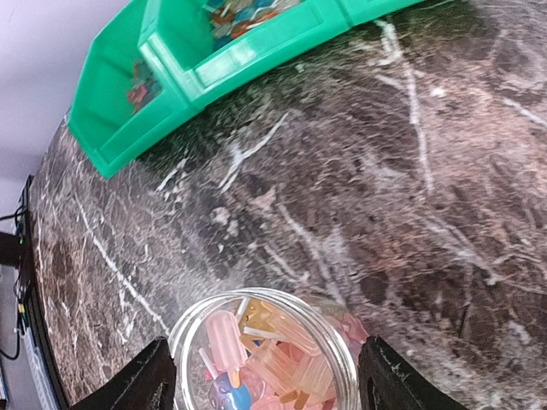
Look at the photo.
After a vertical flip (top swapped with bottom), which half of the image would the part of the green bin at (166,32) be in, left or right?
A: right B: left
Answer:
B: left
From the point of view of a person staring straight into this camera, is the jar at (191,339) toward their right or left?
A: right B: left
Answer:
A: right
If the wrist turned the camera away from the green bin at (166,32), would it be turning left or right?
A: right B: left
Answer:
A: right
